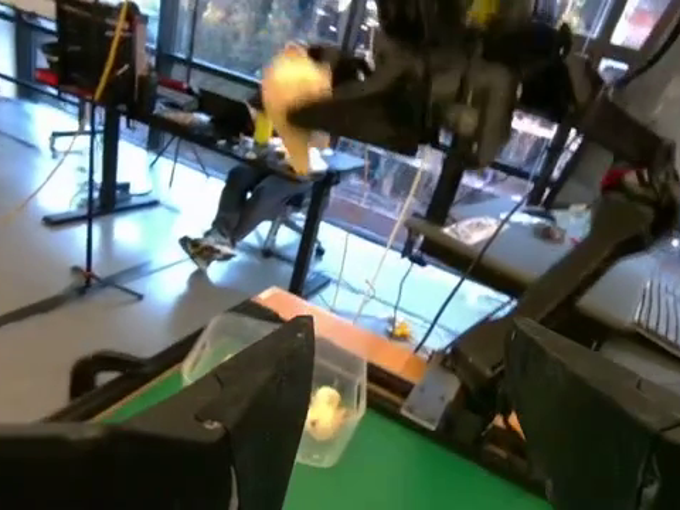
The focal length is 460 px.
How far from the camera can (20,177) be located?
9.617ft

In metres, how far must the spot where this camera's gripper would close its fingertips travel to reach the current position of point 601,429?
0.048

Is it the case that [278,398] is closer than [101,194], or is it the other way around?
[278,398]

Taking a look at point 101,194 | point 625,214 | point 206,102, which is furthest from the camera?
point 101,194

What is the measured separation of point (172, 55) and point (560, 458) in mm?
4032

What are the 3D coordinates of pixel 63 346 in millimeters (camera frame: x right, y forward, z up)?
(-1020, 1740, -338)

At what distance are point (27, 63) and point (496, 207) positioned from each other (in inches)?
168.58

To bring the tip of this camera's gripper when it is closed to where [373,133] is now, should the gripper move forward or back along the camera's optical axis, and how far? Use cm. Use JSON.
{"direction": "forward", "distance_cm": 17.8}

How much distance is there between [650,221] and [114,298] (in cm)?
210.0

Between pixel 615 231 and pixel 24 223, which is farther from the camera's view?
pixel 24 223

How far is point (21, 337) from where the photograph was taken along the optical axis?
173.4cm

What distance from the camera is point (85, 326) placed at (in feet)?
6.151

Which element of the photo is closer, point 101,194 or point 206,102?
point 206,102

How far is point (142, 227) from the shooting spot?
2.786 m

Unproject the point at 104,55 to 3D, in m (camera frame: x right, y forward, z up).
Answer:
(-1.000, 2.007, 0.847)

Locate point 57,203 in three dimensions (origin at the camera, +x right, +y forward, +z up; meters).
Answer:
(-1.630, 2.738, 0.299)

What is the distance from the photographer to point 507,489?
537 mm

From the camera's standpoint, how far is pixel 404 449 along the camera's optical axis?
0.560 metres

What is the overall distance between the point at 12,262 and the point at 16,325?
1.618 ft

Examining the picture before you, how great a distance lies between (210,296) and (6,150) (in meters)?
2.111

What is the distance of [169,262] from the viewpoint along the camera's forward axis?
2501 millimetres

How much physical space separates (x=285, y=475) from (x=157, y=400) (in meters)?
0.515

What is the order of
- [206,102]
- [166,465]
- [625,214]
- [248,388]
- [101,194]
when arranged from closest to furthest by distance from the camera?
[166,465] → [248,388] → [625,214] → [206,102] → [101,194]

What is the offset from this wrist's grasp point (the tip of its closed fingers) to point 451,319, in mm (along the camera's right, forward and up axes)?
(636, 2532, -357)

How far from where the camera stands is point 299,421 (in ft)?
0.302

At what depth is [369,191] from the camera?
3.292 metres

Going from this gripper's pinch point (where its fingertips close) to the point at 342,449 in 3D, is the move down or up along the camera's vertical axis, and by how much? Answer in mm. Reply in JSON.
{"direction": "down", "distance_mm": 200}
